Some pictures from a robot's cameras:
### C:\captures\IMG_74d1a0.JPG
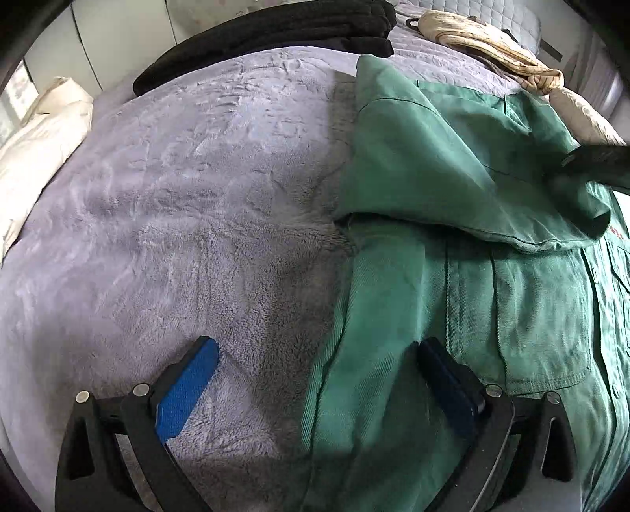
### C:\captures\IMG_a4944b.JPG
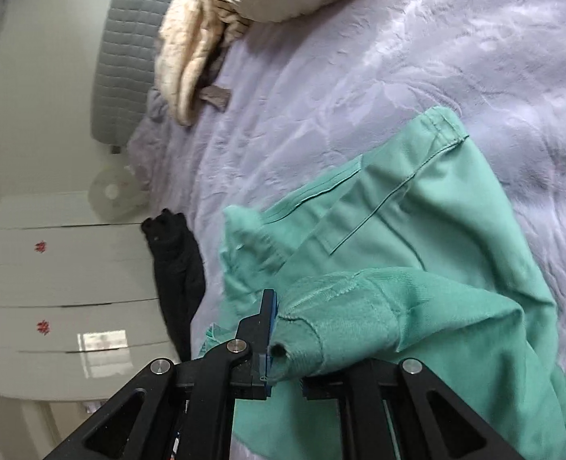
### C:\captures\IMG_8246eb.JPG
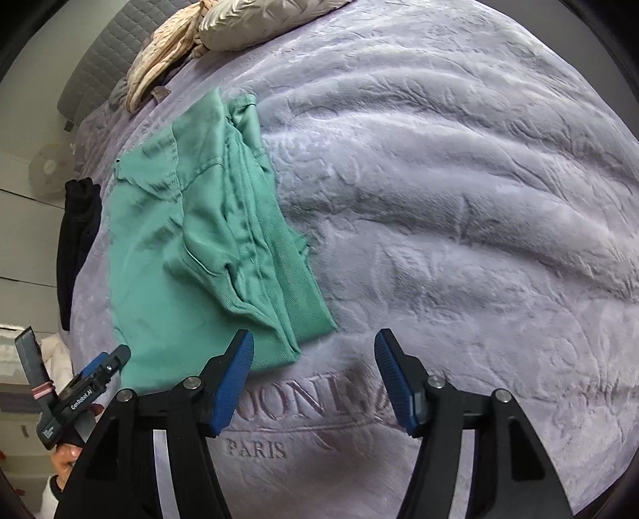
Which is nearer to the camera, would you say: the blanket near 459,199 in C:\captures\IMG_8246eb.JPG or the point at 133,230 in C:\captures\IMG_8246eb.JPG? The blanket near 459,199 in C:\captures\IMG_8246eb.JPG.
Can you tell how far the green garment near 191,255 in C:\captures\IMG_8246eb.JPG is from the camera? 15.2 cm.
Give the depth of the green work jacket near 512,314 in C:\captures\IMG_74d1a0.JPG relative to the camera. 9.3 cm.
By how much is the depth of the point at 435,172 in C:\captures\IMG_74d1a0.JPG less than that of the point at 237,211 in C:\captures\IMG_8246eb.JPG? 5.0 cm.
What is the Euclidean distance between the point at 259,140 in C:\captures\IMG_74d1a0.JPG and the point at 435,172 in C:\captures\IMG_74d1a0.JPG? 11.5 cm.
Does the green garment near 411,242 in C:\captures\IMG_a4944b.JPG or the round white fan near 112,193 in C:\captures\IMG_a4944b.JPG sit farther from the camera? The round white fan.
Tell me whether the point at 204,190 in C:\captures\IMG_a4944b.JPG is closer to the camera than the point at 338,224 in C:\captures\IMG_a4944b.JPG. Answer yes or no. No.
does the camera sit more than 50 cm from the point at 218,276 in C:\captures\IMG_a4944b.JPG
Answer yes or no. No.
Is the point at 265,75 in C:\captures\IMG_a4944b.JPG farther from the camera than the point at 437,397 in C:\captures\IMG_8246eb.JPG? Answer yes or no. Yes.
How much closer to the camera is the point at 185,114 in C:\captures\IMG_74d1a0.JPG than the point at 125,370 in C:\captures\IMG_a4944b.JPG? 124.5 cm.
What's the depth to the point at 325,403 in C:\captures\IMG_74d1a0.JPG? 8.3 cm.
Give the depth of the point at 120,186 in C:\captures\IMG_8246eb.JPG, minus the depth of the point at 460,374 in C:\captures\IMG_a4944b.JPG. 14.8 cm.
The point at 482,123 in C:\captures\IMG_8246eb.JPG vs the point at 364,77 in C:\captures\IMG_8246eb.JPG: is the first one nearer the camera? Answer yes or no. Yes.
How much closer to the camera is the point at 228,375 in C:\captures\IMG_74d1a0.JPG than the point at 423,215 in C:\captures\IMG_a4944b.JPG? 2.9 cm.
